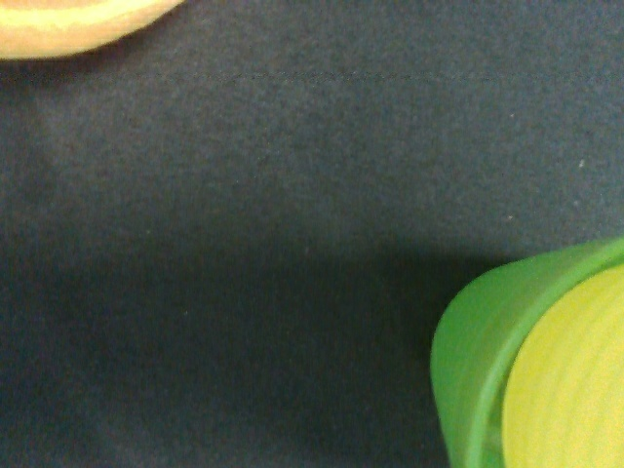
A string stretched from pixel (307, 285) to pixel (292, 318) would measure 0.4 inches.
The distance separating pixel (213, 126) and pixel (155, 313) is roughly 2.2 inches.
The estimated distance from pixel (124, 438) to pixel (236, 76) is 4.3 inches.
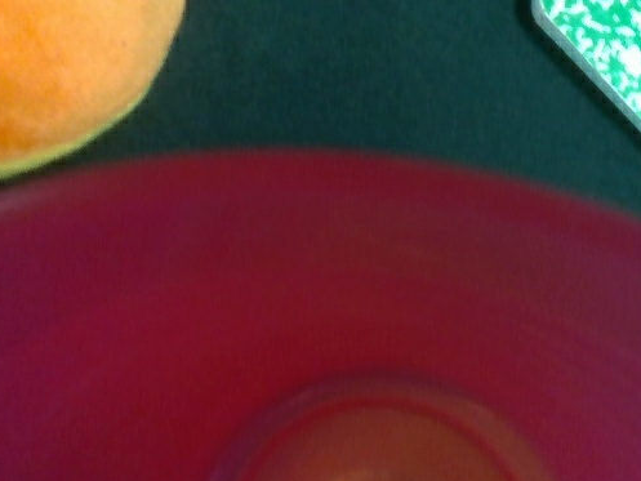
A string stretched from pixel (423, 25) to pixel (294, 103) would measure 1.8 inches.
The distance separating pixel (548, 102) and pixel (623, 107) is roughly 0.8 inches.
The estimated distance from pixel (209, 54) to pixel (370, 150) is 2.2 inches.
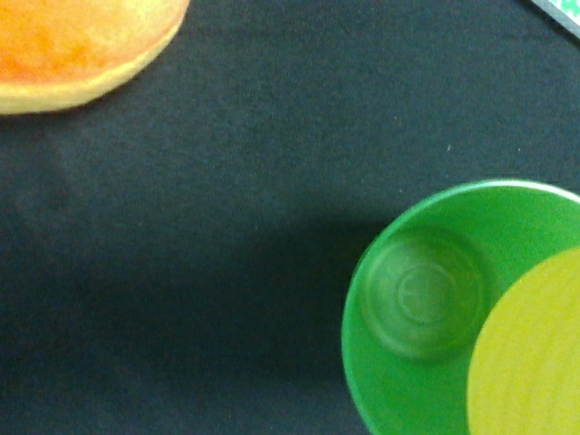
A string stretched from pixel (188, 71) to pixel (370, 65) would measure 2.8 inches.
The distance separating pixel (312, 186) and pixel (417, 304) is roughly 2.4 inches.
The estimated distance from pixel (78, 235) to pixel (39, 183) is 1.0 inches.
